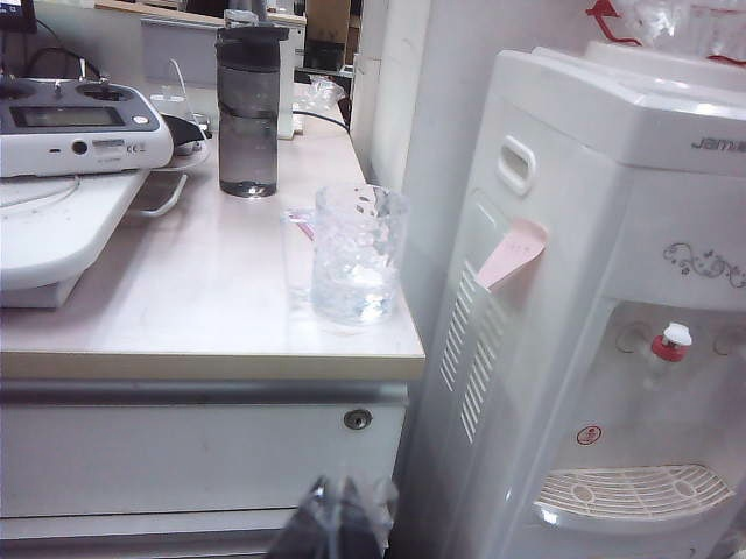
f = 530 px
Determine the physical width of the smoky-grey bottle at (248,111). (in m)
My estimate is 0.067 meters.
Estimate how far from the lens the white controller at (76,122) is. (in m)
About 0.476 meters from the camera.
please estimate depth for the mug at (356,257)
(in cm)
About 42.4 centimeters.
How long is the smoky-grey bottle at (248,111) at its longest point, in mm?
About 194 millimeters, I think.
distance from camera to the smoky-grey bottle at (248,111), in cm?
Maybe 61.1 centimeters.
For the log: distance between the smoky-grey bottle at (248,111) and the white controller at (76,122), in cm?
Just about 18.9 centimeters.
